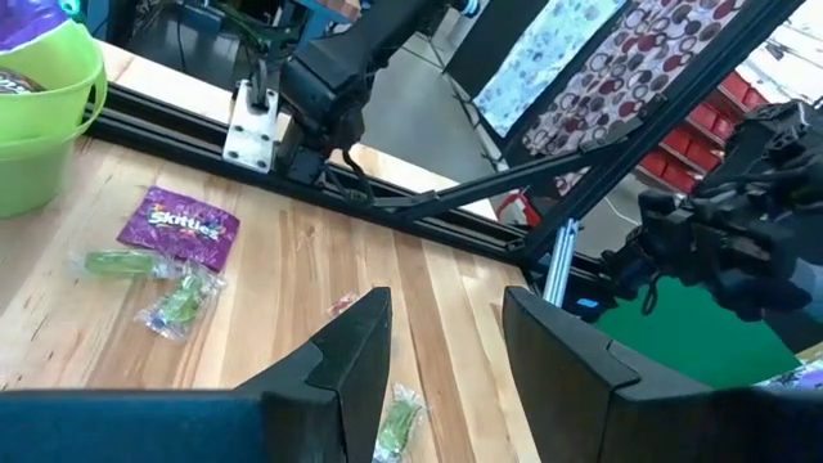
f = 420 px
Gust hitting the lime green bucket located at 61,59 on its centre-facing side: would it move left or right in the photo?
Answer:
left
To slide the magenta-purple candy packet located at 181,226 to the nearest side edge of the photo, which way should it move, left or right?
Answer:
left
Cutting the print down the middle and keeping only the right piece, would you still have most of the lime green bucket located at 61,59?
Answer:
no
